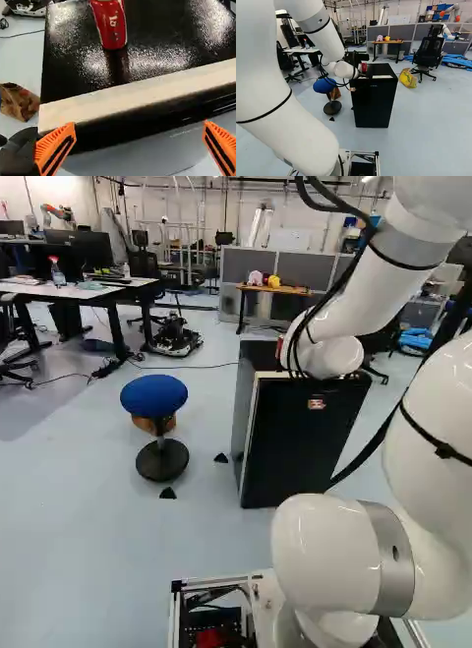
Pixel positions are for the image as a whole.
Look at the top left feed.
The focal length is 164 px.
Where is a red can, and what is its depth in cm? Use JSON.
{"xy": [109, 19], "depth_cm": 28.6}
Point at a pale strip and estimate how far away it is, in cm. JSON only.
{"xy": [158, 90], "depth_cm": 27.8}
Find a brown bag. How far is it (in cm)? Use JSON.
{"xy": [14, 98], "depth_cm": 95.5}
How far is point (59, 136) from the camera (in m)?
0.150
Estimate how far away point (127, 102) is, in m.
0.266
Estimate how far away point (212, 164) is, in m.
0.945
